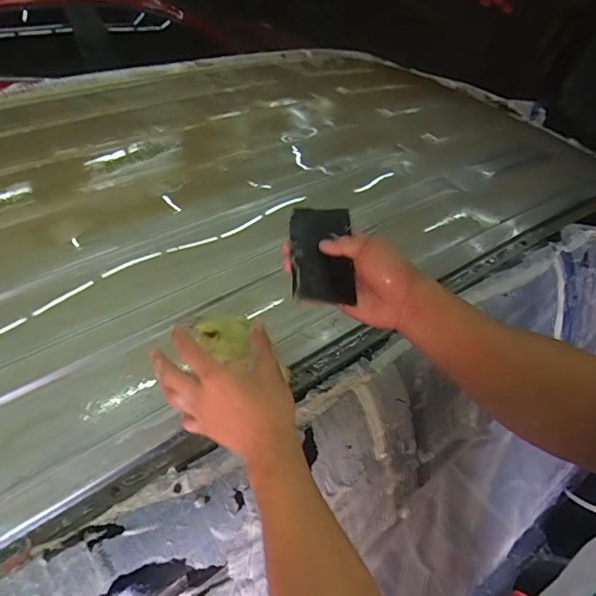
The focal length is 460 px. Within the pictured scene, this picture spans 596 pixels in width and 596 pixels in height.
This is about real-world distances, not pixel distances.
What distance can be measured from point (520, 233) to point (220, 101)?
0.82 meters

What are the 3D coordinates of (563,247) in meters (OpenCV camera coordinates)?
(0.536, -0.101, 0.926)

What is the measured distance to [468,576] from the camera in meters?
0.94

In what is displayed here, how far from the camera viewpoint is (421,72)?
228.6 centimetres

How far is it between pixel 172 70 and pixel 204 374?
1.20 metres

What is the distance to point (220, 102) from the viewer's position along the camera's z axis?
48.17 inches

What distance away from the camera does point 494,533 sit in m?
0.99

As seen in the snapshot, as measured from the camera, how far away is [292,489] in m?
0.37

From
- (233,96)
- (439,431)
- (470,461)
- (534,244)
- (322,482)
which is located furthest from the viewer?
(233,96)

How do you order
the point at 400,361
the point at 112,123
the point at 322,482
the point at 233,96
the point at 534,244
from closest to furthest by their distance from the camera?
the point at 322,482, the point at 400,361, the point at 534,244, the point at 112,123, the point at 233,96

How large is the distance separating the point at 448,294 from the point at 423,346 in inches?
2.34

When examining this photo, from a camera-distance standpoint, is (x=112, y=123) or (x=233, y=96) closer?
(x=112, y=123)

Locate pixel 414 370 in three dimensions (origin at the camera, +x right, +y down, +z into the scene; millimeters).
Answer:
(165, 103, 650)

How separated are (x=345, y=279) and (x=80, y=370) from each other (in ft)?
1.14

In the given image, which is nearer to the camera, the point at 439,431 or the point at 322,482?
the point at 322,482

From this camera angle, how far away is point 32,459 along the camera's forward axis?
496 millimetres

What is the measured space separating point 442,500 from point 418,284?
487 mm

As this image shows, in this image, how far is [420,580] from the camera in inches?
31.36

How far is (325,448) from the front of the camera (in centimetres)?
56.9

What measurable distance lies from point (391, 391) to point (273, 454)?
0.940ft

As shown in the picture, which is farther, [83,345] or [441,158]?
[441,158]

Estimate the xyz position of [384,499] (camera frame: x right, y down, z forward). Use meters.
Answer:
(0.122, 0.285, 0.651)

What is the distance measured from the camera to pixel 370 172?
107.7 cm
